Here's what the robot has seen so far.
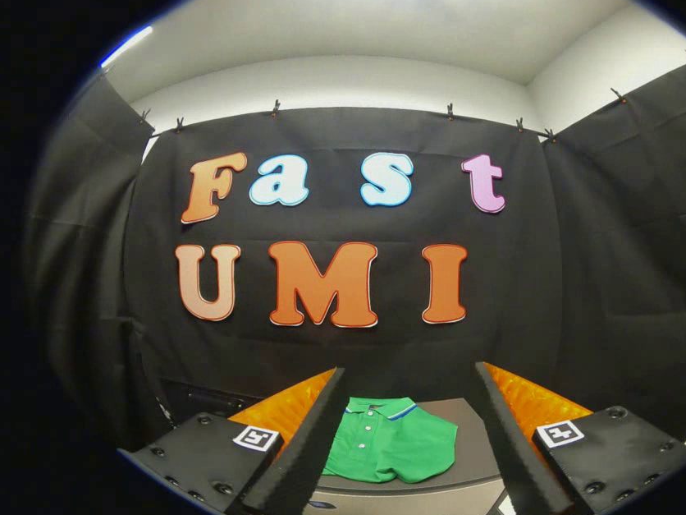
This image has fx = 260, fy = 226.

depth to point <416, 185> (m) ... 1.009
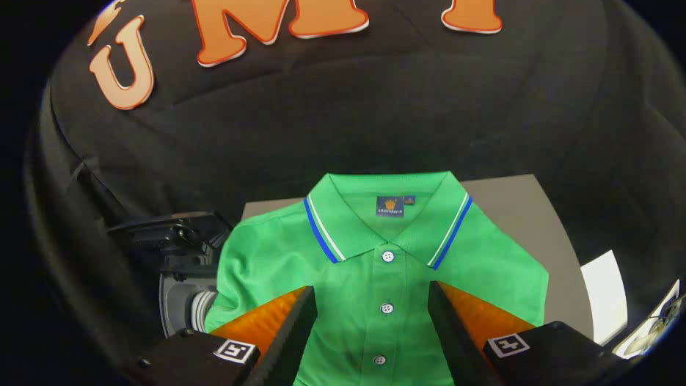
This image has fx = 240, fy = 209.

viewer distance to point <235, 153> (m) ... 0.681
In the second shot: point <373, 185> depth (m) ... 0.229
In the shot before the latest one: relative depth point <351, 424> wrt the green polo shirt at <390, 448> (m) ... 0.088
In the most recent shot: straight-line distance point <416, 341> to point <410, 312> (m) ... 0.029
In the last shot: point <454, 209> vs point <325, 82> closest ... point <454, 209>
